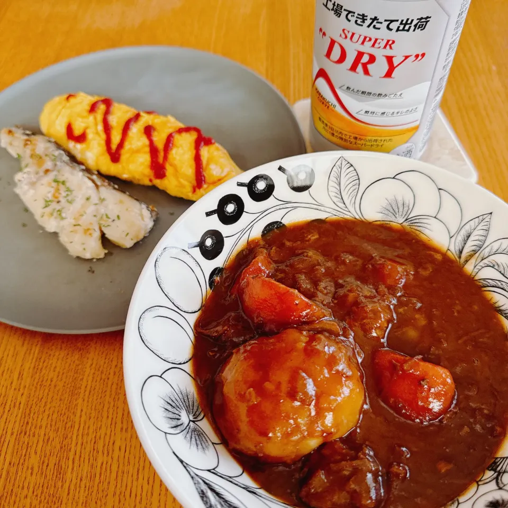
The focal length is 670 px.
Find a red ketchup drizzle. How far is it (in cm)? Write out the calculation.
Location: (149, 134)
Edge pixels: (69, 123), (202, 160)
Apparent size = sqrt((202 - 69)^2 + (160 - 123)^2) = 138 px
Actual size ≈ 8.1 cm
Distance = focal length * actual size / apparent size = 670 * 8.1 / 138 = 39.3 cm
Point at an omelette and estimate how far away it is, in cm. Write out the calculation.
Location: (137, 145)
Edge pixels: (41, 113), (231, 177)
Apparent size = sqrt((231 - 41)^2 + (177 - 113)^2) = 200 px
Actual size ≈ 11.8 cm
Distance = focal length * actual size / apparent size = 670 * 11.8 / 200 = 39.5 cm
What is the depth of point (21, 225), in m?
0.373
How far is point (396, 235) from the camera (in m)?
0.318
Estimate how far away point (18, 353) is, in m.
0.331
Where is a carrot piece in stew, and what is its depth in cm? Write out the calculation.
Location: (277, 305)
Edge pixels: (238, 293), (330, 317)
Apparent size = sqrt((330 - 238)^2 + (317 - 293)^2) = 95 px
Actual size ≈ 4.0 cm
Distance = focal length * actual size / apparent size = 670 * 4.0 / 95 = 28.2 cm
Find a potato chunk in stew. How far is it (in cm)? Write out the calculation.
Location: (288, 395)
Edge pixels: (217, 422), (357, 367)
Apparent size = sqrt((357 - 217)^2 + (422 - 367)^2) = 150 px
Actual size ≈ 5.8 cm
Distance = focal length * actual size / apparent size = 670 * 5.8 / 150 = 25.9 cm
